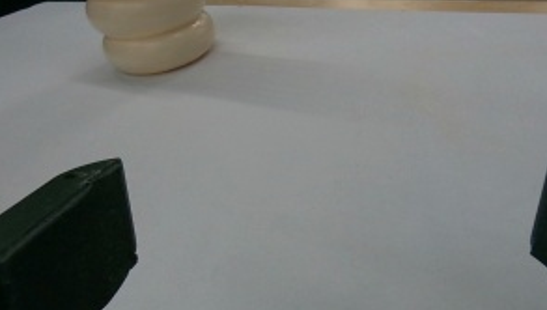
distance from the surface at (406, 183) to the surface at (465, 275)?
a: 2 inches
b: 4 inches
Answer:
a: 2 inches
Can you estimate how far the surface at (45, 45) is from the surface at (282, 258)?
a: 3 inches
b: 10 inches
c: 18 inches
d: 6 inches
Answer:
c: 18 inches
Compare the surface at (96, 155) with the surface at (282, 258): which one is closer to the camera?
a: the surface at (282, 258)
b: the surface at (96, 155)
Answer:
a: the surface at (282, 258)
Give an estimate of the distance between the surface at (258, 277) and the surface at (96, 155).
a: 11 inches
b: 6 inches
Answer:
b: 6 inches
